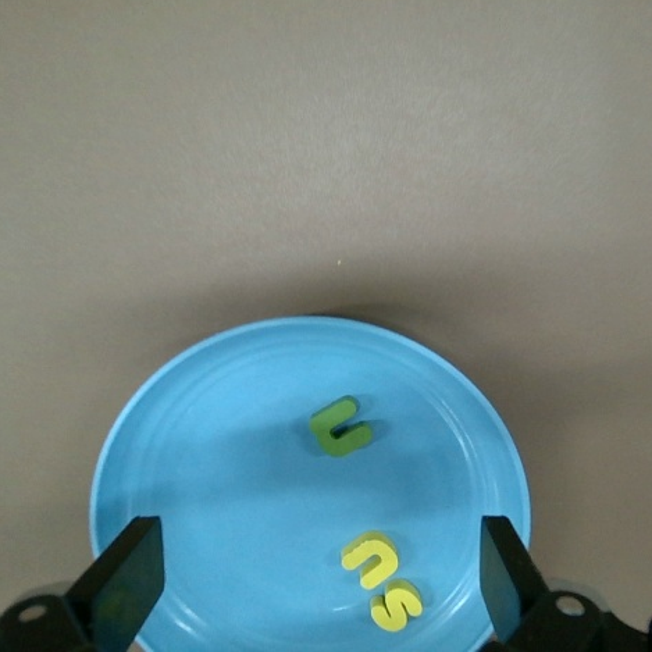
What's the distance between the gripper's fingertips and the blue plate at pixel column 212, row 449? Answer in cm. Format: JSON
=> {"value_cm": 10.8}
